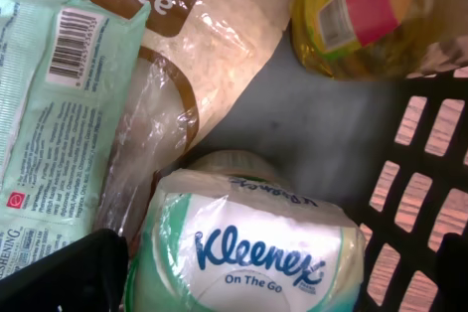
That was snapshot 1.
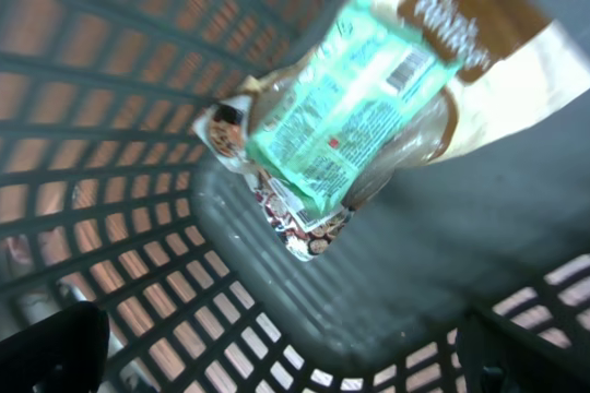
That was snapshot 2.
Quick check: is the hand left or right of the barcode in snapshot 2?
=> Left.
